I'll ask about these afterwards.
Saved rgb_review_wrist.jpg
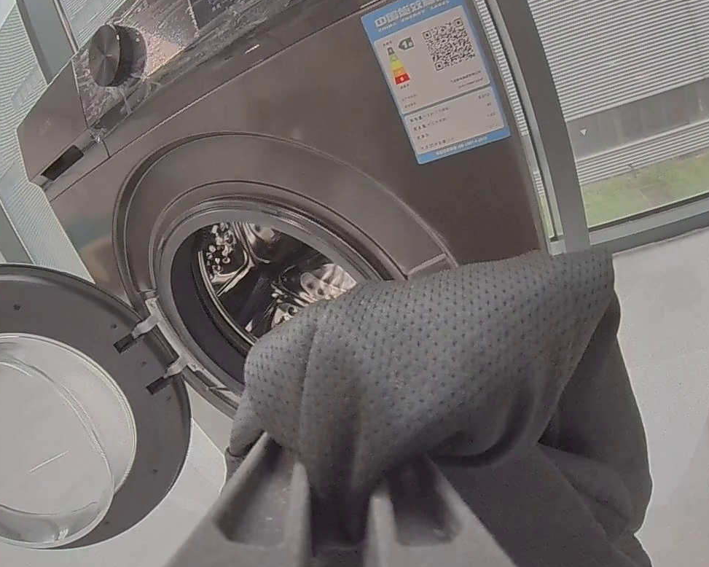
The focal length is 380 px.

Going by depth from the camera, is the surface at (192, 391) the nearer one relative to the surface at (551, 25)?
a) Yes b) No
a) Yes

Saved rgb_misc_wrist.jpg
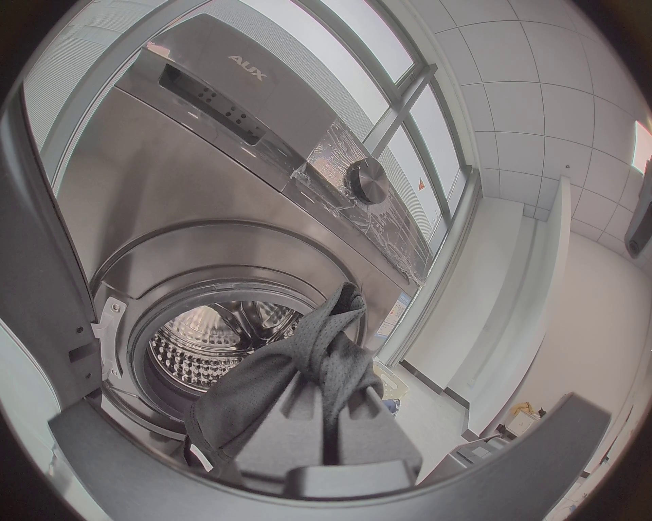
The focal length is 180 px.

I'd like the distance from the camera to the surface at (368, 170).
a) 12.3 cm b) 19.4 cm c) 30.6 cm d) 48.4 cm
b) 19.4 cm

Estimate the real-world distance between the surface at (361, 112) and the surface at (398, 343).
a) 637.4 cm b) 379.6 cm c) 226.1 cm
c) 226.1 cm

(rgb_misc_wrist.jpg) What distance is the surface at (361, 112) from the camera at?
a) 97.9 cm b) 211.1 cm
a) 97.9 cm

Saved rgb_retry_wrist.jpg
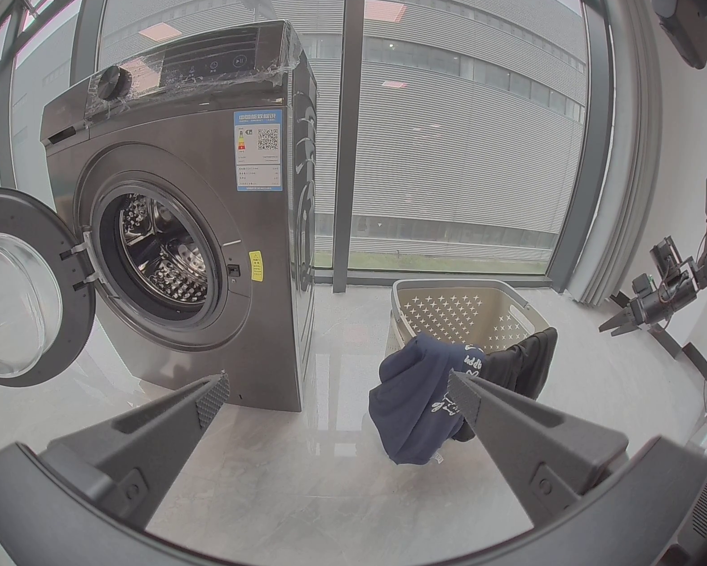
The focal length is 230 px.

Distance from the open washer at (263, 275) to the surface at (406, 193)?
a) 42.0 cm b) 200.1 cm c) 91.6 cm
c) 91.6 cm

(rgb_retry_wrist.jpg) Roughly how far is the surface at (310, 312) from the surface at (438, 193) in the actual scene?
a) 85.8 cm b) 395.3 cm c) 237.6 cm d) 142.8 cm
a) 85.8 cm

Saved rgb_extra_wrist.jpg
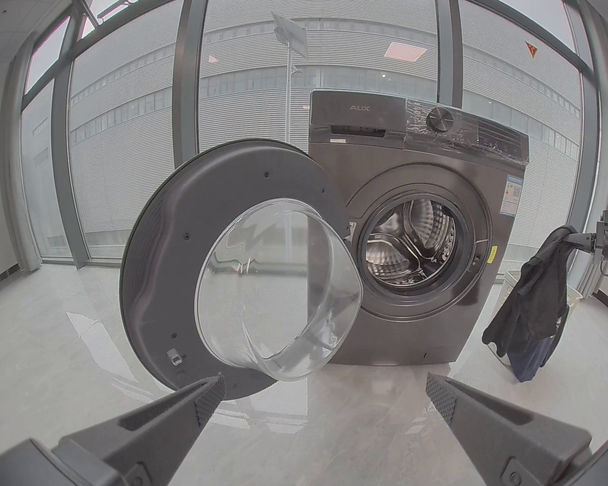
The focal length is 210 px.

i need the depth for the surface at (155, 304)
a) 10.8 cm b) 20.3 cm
b) 20.3 cm

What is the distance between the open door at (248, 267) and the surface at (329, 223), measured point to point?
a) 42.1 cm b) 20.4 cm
b) 20.4 cm

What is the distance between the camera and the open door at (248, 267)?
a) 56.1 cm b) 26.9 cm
b) 26.9 cm

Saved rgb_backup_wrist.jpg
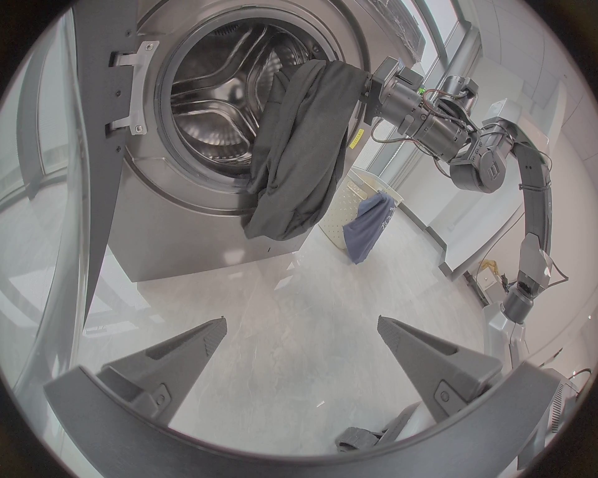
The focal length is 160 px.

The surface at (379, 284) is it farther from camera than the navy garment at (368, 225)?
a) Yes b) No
a) Yes

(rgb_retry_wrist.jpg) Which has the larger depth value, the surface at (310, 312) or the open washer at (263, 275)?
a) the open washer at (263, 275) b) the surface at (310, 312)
b) the surface at (310, 312)

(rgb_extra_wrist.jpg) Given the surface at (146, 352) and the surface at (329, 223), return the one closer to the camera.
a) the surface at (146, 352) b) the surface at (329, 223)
a) the surface at (146, 352)

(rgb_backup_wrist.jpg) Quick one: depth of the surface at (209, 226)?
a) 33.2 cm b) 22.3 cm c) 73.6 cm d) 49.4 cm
a) 33.2 cm

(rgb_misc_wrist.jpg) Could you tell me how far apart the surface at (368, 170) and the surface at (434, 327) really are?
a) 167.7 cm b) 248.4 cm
b) 248.4 cm

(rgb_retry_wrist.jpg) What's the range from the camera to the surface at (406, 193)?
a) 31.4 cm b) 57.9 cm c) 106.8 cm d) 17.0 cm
c) 106.8 cm

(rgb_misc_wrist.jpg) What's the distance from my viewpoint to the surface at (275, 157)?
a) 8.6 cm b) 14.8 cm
b) 14.8 cm

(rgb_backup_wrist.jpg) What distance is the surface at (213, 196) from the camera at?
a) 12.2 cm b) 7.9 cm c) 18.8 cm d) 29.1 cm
d) 29.1 cm

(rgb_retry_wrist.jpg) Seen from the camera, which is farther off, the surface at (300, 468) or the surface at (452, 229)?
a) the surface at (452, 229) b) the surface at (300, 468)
a) the surface at (452, 229)

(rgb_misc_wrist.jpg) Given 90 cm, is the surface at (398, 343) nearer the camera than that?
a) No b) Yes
a) No

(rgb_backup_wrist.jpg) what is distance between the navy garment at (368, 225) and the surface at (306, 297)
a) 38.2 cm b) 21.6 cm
a) 38.2 cm

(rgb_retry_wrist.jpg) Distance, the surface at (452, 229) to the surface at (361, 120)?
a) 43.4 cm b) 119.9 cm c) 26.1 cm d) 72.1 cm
d) 72.1 cm

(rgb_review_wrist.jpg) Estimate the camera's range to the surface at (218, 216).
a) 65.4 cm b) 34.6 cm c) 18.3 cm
b) 34.6 cm

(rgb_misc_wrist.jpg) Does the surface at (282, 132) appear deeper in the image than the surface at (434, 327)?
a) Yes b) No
b) No

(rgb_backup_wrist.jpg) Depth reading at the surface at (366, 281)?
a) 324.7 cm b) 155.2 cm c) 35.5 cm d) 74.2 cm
d) 74.2 cm

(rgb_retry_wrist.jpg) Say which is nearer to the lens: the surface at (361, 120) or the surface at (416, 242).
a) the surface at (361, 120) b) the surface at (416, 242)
a) the surface at (361, 120)

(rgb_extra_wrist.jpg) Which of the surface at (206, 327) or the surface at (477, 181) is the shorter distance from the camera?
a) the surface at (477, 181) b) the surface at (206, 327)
b) the surface at (206, 327)

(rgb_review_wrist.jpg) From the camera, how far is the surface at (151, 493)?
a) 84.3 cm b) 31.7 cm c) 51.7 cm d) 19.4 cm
c) 51.7 cm

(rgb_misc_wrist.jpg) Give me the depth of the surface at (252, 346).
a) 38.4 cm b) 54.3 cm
b) 54.3 cm

